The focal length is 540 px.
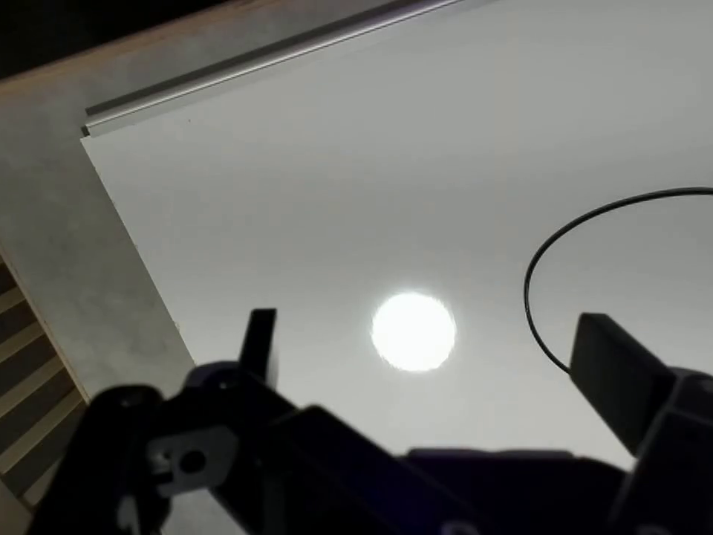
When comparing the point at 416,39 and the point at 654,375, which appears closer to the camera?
the point at 654,375

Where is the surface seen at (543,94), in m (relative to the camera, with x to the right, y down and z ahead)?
(0.159, -0.147, 0.474)

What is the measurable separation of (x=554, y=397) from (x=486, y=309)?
13.6 centimetres

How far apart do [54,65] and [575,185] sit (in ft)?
1.628

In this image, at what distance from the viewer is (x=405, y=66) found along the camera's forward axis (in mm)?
471

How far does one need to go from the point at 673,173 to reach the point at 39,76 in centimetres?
58.6

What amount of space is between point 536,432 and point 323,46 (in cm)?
47.4

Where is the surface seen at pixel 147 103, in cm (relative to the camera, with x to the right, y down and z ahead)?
(-19.4, -15.2, 49.6)

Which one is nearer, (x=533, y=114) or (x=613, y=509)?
(x=613, y=509)

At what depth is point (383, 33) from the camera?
1.512 feet

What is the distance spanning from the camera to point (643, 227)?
1.702ft

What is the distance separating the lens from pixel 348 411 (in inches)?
25.17

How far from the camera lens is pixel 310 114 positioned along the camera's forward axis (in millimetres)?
493

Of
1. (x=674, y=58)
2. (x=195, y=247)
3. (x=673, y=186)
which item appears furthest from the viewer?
(x=195, y=247)

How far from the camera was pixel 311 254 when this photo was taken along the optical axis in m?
0.553

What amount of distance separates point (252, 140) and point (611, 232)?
13.65 inches

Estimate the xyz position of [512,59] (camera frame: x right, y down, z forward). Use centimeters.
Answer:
(13.0, -17.4, 46.4)

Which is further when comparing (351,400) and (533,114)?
(351,400)

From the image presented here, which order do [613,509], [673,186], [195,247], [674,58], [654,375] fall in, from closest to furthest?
1. [613,509]
2. [654,375]
3. [674,58]
4. [673,186]
5. [195,247]

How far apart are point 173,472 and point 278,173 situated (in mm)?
431

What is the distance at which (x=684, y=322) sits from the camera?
0.558 meters

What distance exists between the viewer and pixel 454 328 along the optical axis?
0.580 meters

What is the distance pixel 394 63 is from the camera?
47.0 cm
